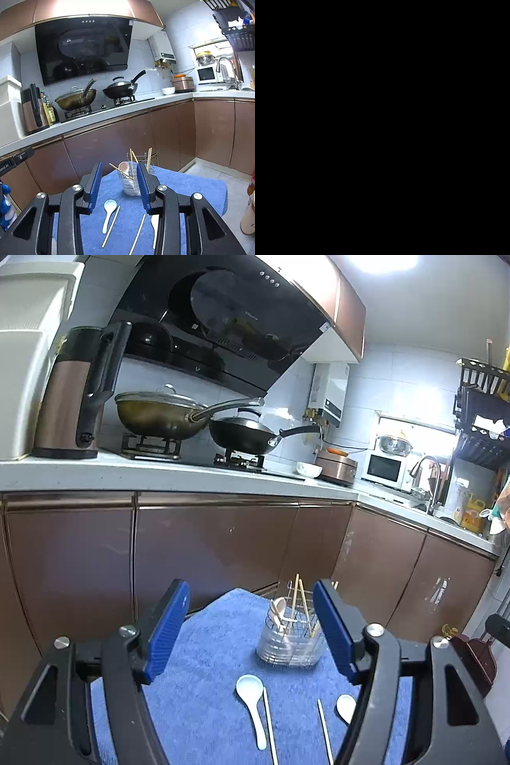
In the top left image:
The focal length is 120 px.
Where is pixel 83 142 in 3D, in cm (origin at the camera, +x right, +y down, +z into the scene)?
(-23.9, 7.9, 61.8)

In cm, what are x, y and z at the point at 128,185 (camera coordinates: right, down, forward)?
(0.8, 23.4, 44.8)

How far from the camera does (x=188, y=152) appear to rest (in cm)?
112.6

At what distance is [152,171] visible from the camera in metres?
0.42

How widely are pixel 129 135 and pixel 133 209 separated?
45.5 centimetres

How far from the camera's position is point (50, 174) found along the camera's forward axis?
0.54m

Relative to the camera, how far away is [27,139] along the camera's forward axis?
0.46m

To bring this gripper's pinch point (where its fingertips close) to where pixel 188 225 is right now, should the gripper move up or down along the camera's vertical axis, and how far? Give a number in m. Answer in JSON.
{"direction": "down", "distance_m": 0.022}

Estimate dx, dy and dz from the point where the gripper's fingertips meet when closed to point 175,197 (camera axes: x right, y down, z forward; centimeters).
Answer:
(4.2, 0.4, -5.9)

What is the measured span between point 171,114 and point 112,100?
2.156 ft

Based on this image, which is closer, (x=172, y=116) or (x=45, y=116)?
(x=45, y=116)

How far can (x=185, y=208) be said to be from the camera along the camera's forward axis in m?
0.06

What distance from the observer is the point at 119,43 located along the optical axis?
933 millimetres

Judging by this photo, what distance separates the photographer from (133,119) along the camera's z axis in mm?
756

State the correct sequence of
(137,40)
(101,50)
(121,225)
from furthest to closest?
1. (137,40)
2. (101,50)
3. (121,225)

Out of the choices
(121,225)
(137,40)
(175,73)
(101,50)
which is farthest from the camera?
(175,73)

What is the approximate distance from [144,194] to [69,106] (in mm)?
844

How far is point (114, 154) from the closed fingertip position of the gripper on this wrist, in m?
0.61

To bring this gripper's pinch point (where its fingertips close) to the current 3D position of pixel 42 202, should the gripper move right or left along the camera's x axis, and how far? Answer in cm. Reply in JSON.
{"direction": "left", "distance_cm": 4.7}

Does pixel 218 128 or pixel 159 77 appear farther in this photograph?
pixel 159 77

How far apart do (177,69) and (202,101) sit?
0.92 metres

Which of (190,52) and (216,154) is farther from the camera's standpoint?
(190,52)

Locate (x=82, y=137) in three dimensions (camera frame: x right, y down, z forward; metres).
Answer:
(-0.241, 0.051, 0.614)

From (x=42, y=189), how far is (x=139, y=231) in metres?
0.59

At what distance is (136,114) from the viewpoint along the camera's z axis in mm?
766

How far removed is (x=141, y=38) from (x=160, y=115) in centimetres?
123.5

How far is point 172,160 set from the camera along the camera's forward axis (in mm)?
1001
